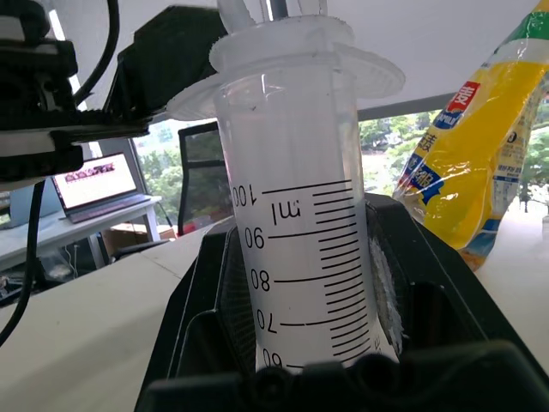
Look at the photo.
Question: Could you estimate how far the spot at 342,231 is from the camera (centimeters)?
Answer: 7.7

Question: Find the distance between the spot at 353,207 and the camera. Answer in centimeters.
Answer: 7.9

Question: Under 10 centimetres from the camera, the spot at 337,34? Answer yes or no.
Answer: yes

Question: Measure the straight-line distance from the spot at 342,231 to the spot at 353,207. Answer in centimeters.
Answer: 0.6

